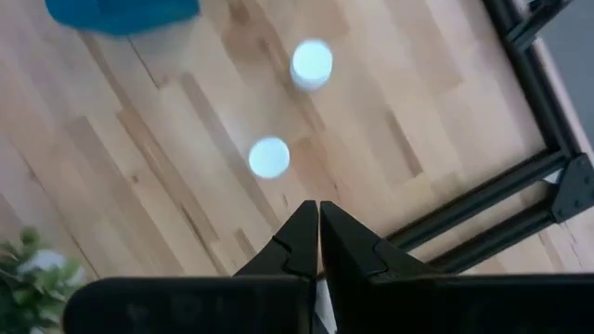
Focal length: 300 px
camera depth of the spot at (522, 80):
33.6 cm
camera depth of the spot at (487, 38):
33.5 cm
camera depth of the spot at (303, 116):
34.3 cm
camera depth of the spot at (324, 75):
26.6 cm
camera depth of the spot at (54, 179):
35.0 cm
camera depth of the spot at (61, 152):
34.6 cm
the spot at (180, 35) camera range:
33.1 cm
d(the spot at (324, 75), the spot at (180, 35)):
17.7 cm
